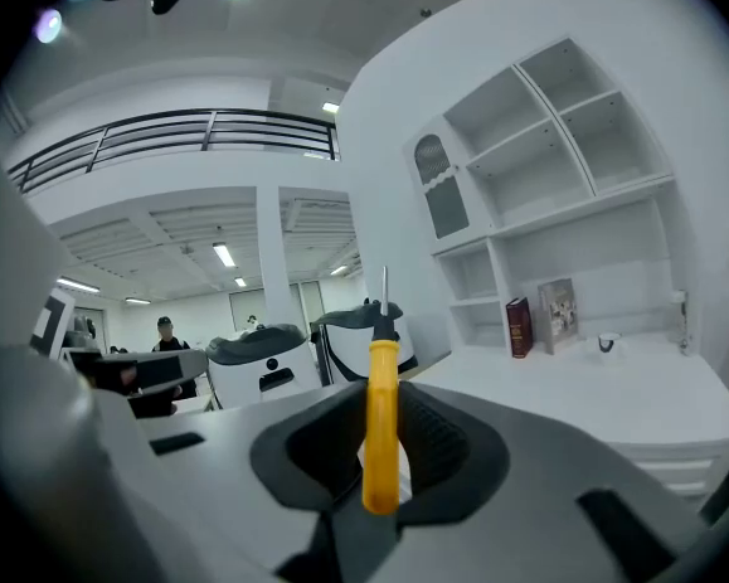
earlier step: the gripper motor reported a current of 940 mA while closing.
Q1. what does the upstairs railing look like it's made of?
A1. dark metal

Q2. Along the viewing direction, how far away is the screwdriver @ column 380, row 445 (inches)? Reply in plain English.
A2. Roughly 3.6 in.

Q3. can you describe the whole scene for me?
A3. a gripper is holding a screwdriver with a yellow handle in a bright, mostly white indoor space. on the right there's a white desk with shelves above it, with a dark red book and a cup on the desktop. in the background on the left there's a person in dark clothes and a cap, with a railed upper level above.

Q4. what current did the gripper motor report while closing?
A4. 940 mA

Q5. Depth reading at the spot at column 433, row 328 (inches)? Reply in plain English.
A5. Somewhere near 51.2 in.

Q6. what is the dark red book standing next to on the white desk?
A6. a picture or book with a photo on it

